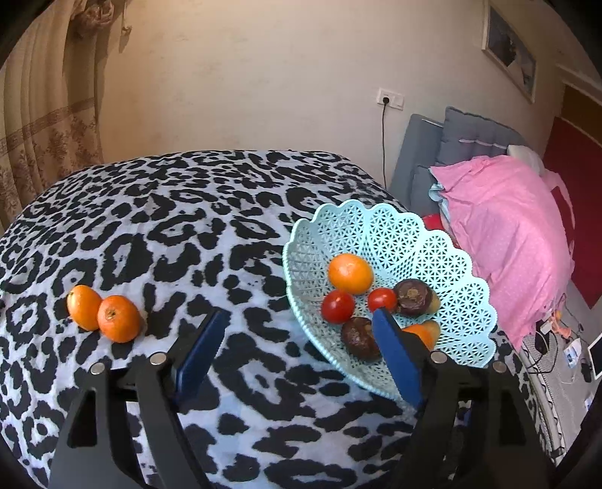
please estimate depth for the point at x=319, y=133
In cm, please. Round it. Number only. 110
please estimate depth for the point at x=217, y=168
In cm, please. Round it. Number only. 38
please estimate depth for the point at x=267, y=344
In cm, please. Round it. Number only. 17
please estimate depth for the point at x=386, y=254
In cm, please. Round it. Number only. 27
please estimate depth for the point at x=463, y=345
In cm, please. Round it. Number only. 16
